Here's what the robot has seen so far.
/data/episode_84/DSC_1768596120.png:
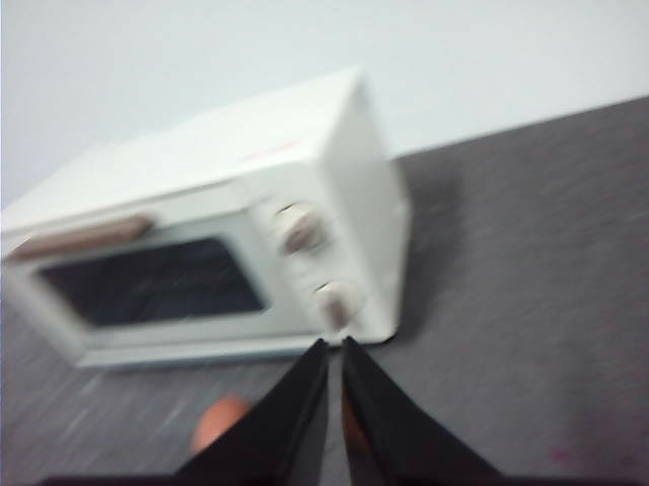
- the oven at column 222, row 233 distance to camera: 35.6 centimetres
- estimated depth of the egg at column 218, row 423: 35.8 centimetres
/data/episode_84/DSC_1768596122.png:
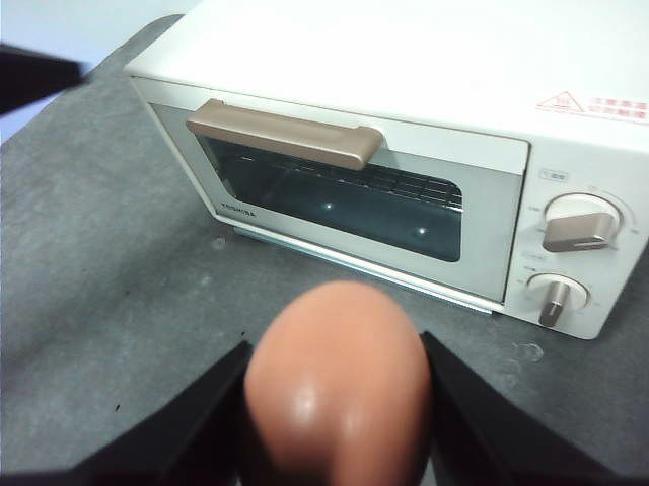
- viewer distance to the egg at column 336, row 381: 8.5 centimetres
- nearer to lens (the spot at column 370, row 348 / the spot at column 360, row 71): The spot at column 370, row 348
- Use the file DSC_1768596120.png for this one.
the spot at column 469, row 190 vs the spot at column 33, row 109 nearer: The spot at column 469, row 190
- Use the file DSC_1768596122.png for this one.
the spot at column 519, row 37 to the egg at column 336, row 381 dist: 26.2 centimetres
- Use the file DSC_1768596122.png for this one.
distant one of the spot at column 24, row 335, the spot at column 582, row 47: The spot at column 24, row 335
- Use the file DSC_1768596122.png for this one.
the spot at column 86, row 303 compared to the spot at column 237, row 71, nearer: The spot at column 237, row 71
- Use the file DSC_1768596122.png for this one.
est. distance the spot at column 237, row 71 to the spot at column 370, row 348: 27.3 centimetres
